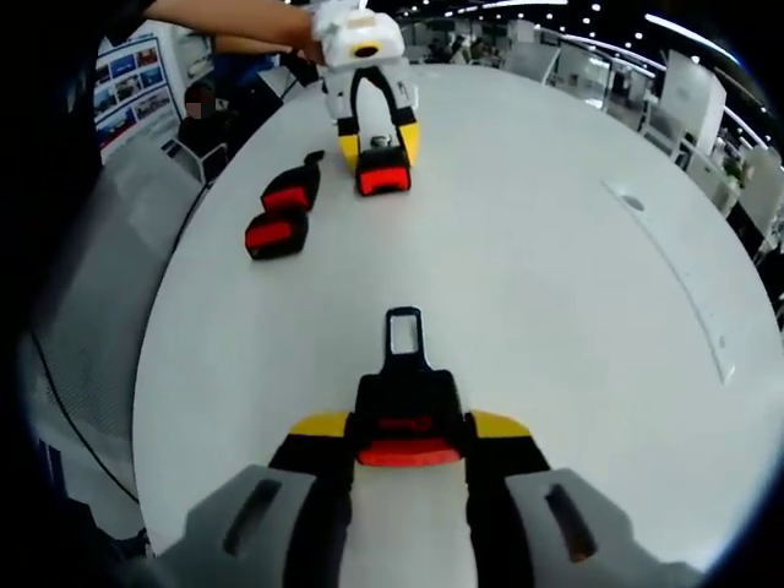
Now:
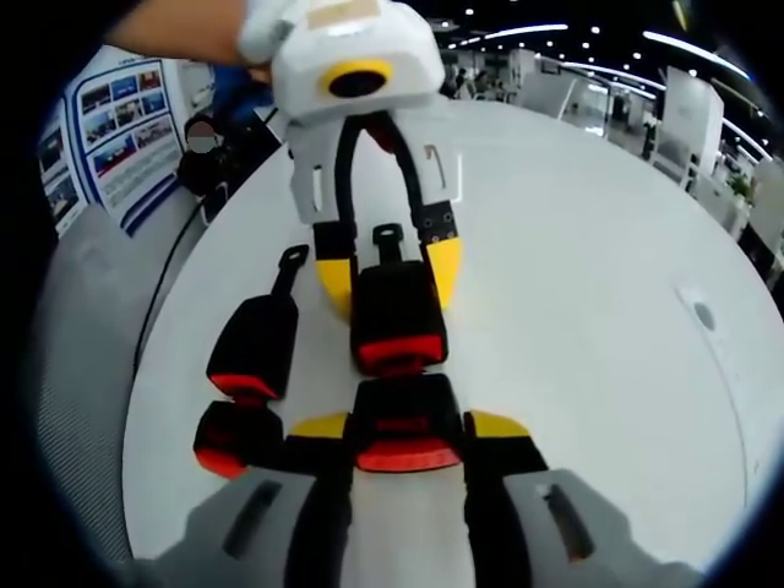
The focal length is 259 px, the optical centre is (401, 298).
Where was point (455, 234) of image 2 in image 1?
[414, 120]
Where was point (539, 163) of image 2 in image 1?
[504, 108]
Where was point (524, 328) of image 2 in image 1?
[465, 178]
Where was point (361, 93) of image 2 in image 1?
[366, 56]
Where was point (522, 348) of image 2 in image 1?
[462, 185]
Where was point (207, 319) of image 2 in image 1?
[247, 198]
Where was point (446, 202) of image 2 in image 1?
[409, 107]
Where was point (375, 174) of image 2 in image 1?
[371, 114]
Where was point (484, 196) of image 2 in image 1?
[451, 124]
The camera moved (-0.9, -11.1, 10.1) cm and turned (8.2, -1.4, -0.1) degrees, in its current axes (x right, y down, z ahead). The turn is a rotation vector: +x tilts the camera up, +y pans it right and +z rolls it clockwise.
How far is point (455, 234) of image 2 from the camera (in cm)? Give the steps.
Match in image 1: (414, 120)
Lens distortion: too large to triangulate
Estimated depth ≈ 14.7 cm
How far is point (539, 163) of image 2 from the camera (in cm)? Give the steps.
Match in image 1: (504, 108)
Lens distortion: too large to triangulate
Estimated depth ≈ 36.5 cm
